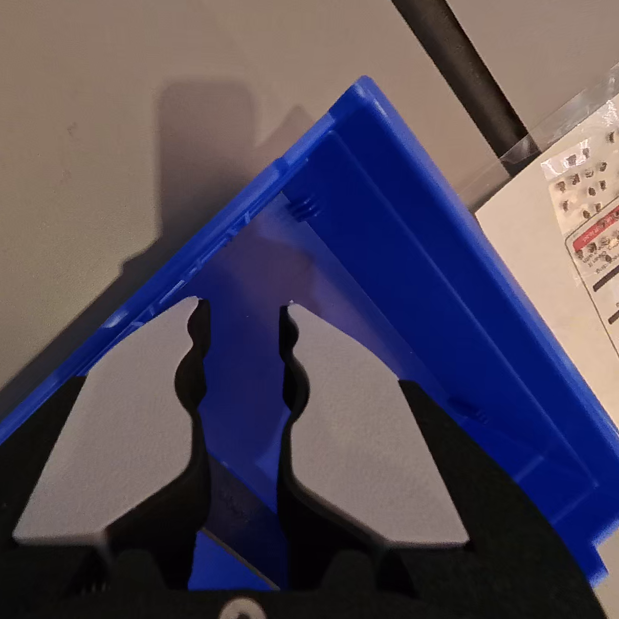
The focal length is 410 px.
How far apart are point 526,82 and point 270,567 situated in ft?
0.976

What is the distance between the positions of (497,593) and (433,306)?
0.141m

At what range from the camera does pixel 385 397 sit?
90 mm

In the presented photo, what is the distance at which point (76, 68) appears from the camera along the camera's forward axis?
0.601ft

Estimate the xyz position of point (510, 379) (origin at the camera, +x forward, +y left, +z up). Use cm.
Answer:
(18.9, -8.3, -3.1)

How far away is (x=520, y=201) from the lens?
262 millimetres

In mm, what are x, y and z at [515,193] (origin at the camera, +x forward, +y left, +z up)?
(260, -112, 63)

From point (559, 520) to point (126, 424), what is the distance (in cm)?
21.2

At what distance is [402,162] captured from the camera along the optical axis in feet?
0.434

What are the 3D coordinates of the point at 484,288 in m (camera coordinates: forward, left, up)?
(0.153, -0.057, 0.006)

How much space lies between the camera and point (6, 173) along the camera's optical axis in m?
0.179

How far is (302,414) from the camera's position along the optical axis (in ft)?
0.270

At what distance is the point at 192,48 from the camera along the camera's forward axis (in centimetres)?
19.8

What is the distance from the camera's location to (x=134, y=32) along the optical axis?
0.621 feet

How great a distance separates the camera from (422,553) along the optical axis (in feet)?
0.201
